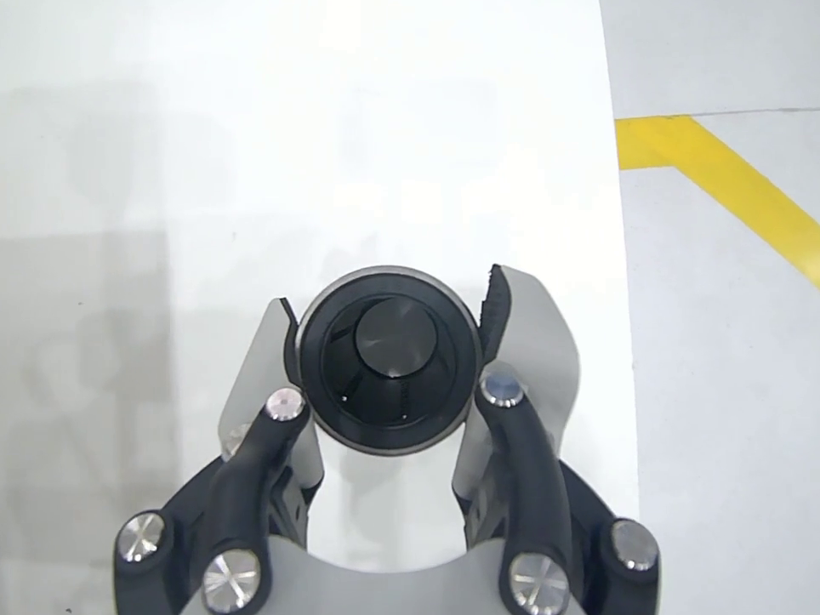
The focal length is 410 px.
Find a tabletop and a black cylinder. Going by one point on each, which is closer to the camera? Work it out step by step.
Tabletop: at (297, 82), depth ≈ 17.4 cm
Black cylinder: at (386, 370), depth ≈ 10.3 cm
Depths: 10.3 < 17.4
Closer: black cylinder
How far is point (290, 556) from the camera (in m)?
0.063
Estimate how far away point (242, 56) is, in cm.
17.5
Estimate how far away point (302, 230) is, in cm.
17.5
